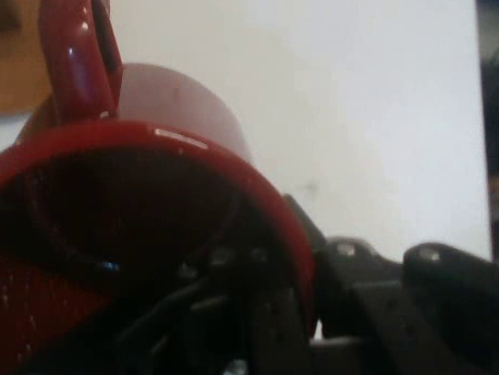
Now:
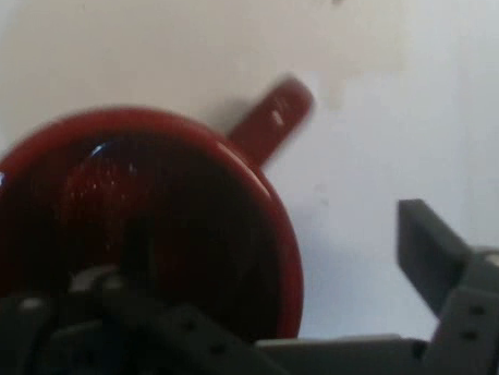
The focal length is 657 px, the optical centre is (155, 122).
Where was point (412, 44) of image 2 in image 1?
[335, 234]
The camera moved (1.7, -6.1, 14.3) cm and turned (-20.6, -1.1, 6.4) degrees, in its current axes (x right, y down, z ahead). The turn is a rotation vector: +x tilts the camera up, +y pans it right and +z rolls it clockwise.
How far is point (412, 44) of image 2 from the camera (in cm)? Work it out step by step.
Same point in image 1: (335, 234)
Lens distortion: small
With the camera's turn undone = (335, 234) rotated by (20.6, 1.1, -6.4) degrees = (349, -26)
Parallax in y = -26 - 44 = -70 px
Pixels from centre = -26 - 122 = -148 px
Depth = (focal length · move down - pixels from centre · move ahead) / parallax = (657 · (-6.1) - (-148) · 14.3) / (-70) = (-4007.7 - (-2116.4)) / (-70) = -1891.3 / (-70) = 27.0 cm
